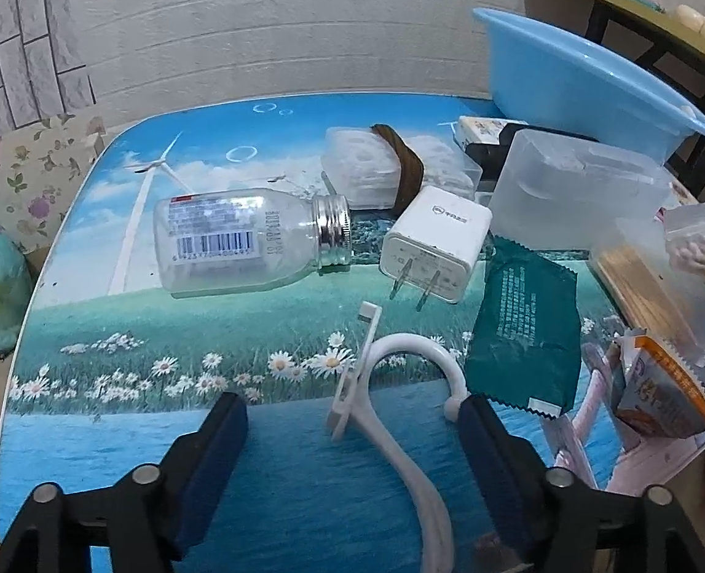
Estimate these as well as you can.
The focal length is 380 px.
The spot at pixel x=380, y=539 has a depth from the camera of 10cm.
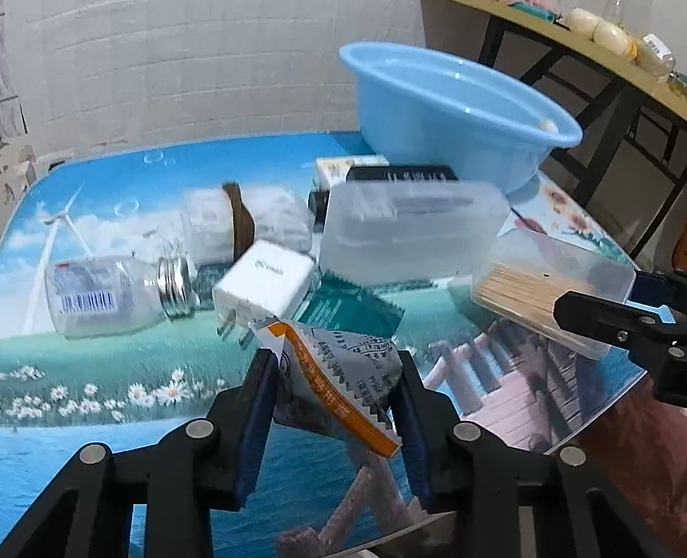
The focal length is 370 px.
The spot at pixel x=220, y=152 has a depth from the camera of 32cm.
